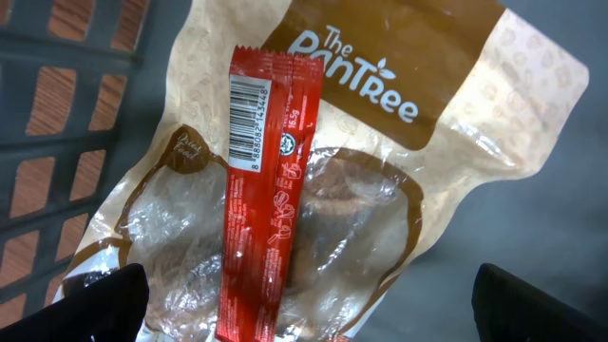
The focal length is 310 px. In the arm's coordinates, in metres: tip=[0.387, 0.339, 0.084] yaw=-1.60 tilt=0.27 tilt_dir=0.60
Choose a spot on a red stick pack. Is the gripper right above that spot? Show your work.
Red stick pack: at (275, 80)
Where the gripper would land: (315, 235)
Gap right in the picture ≈ -0.014 m
Gap up in the picture ≈ 0.061 m
Picture right, in the arm's axes = (cos(yaw), sin(yaw)) = (cos(-1.60), sin(-1.60)) = (-0.029, -1.000)
Picture up, in the arm's axes = (-sin(yaw), cos(yaw)) = (1.000, -0.029)
Move = gap right × picture right + gap up × picture up = -0.014 × (-0.029, -1.000) + 0.061 × (1.000, -0.029) = (0.061, 0.012) m
New position = tip + move = (0.387, 0.339) + (0.061, 0.012) = (0.448, 0.351) m
Distance to move = √(0.061² + 0.012²) = 0.062 m
Lined up (within 0.02 m)? 0.062 ≥ 0.02, so no
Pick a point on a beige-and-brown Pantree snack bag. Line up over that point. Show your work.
Beige-and-brown Pantree snack bag: at (454, 88)
Where the gripper would land: (315, 235)
Gap right in the picture ≈ 0.049 m
Gap up in the picture ≈ 0.058 m
Picture right, in the arm's axes = (cos(yaw), sin(yaw)) = (cos(-1.60), sin(-1.60)) = (-0.029, -1.000)
Picture up, in the arm's axes = (-sin(yaw), cos(yaw)) = (1.000, -0.029)
Move = gap right × picture right + gap up × picture up = 0.049 × (-0.029, -1.000) + 0.058 × (1.000, -0.029) = (0.057, -0.051) m
New position = tip + move = (0.387, 0.339) + (0.057, -0.051) = (0.444, 0.288) m
Distance to move = √(0.057² + (-0.051)²) = 0.076 m
Already lined up (within 0.02 m)? 0.076 ≥ 0.02, so no
